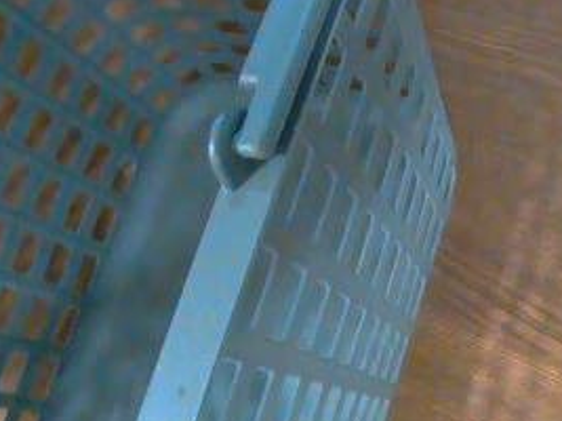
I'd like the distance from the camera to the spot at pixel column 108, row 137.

50.3cm

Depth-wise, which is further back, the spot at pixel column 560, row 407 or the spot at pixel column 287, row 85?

the spot at pixel column 560, row 407

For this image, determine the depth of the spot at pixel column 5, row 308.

45.6cm

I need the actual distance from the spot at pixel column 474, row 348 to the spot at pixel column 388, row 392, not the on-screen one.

7.1cm

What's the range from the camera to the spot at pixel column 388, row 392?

37.2cm

